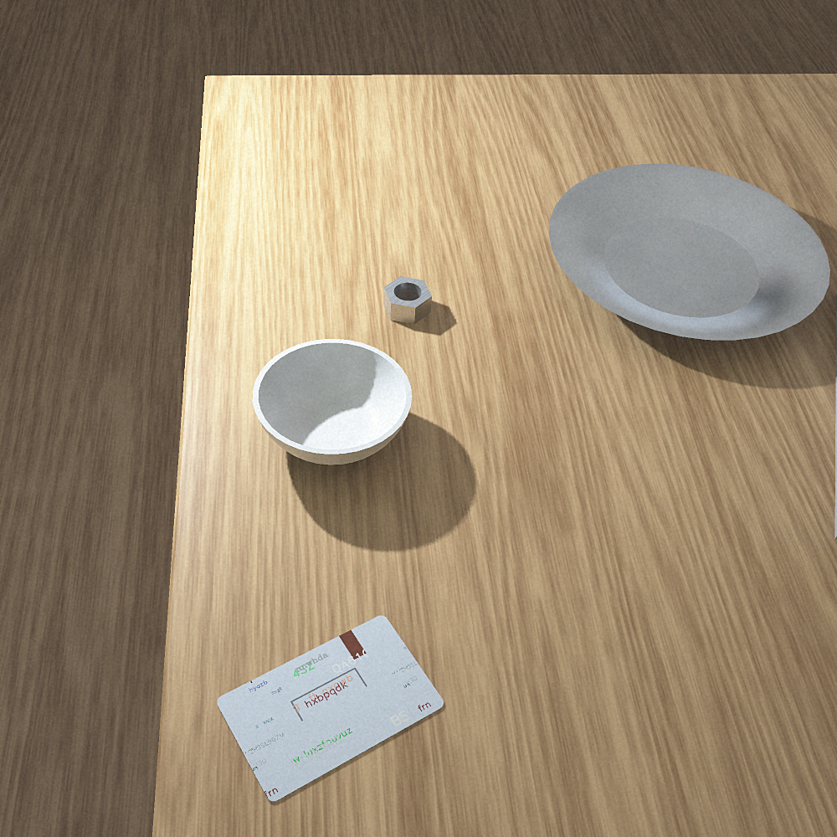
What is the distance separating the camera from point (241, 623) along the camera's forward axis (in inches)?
18.99

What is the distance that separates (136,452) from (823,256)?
3.183 ft

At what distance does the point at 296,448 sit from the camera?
51.7cm

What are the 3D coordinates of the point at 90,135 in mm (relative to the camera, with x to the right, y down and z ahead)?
(-588, -508, 1870)

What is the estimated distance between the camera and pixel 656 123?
0.792 meters

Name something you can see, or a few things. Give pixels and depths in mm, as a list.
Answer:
- nut (407, 307): 617 mm
- card (328, 706): 456 mm

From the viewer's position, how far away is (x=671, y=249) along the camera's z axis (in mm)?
682

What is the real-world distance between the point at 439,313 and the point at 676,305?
0.484ft

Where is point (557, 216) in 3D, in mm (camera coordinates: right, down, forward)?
(89, -130, 672)

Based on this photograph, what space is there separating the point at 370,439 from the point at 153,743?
0.700 metres

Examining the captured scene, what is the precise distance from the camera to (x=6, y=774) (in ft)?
3.551

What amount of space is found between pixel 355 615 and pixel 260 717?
6.5 cm

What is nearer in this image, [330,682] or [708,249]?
[330,682]

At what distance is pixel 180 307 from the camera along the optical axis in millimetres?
1577

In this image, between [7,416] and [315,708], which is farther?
[7,416]

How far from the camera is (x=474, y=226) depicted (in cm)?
69.4

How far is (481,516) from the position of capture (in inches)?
20.93

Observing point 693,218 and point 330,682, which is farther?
point 693,218
